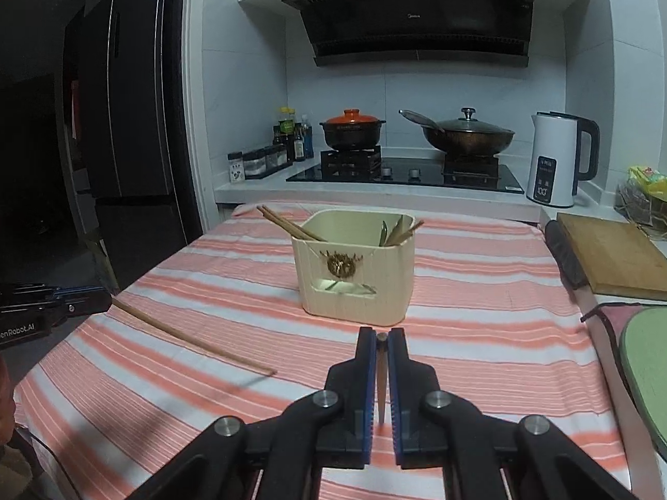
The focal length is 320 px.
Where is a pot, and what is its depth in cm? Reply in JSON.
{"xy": [352, 130], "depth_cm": 103.8}
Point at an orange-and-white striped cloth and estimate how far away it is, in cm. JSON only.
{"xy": [486, 272], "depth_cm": 55.9}
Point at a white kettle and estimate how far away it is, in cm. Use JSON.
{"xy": [555, 172], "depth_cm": 69.4}
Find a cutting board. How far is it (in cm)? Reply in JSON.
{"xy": [621, 263], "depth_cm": 41.5}
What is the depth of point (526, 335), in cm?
39.8
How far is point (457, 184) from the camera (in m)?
0.889
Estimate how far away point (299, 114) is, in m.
1.381
